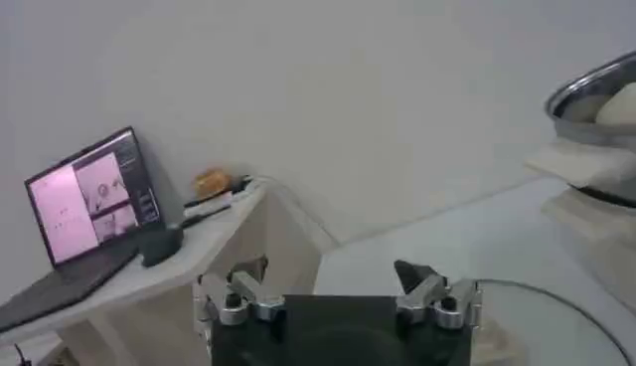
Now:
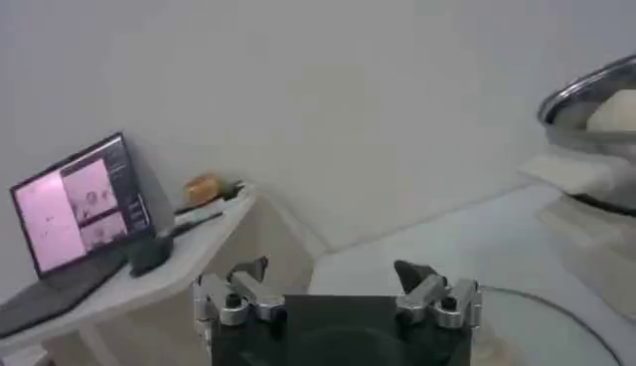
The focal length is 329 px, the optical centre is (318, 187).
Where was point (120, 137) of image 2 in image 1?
[131, 132]
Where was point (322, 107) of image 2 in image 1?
[329, 102]
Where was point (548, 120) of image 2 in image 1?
[556, 114]
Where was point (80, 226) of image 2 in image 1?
[93, 218]
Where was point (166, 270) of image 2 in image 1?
[176, 260]
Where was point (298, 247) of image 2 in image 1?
[305, 240]
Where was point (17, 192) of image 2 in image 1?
[31, 185]
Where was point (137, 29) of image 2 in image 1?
[147, 24]
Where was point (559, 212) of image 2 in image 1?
[567, 205]
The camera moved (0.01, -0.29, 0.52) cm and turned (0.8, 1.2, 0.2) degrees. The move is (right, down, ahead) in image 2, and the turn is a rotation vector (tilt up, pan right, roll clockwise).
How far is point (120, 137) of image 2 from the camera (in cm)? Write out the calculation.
In image 1: (131, 132)
Lens distortion: small
Without the rotation = (131, 132) rotated by (-0.8, -1.2, -0.2) degrees = (122, 137)
Disparity in x = 122 - 120 = 2 px, too small to triangulate
Estimated depth ≈ 74.4 cm
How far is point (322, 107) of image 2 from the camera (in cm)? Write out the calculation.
In image 1: (329, 102)
Lens distortion: small
Without the rotation = (329, 102) rotated by (-0.8, -1.2, -0.2) degrees = (322, 107)
Disparity in x = 322 - 322 = 0 px, too small to triangulate
Estimated depth ≈ 66.7 cm
